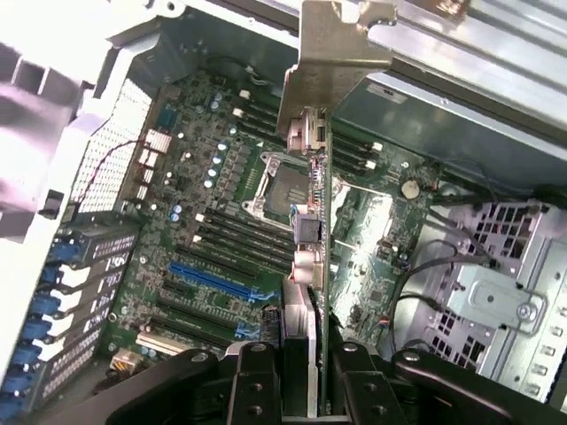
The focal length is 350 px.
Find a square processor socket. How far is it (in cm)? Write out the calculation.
Pixel: (290, 185)
Endpoints: (280, 214), (296, 172)
Apparent span = √((296 - 280)² + (214 - 172)²) = 45 px
Physical span ≈ 4.8 cm
Distance from the camera = focal length × physical span / apparent span = 350 × 4.8 / 45 = 37.3 cm
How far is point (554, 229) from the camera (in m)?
0.309
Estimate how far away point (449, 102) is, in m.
0.229
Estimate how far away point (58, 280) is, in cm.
26.0
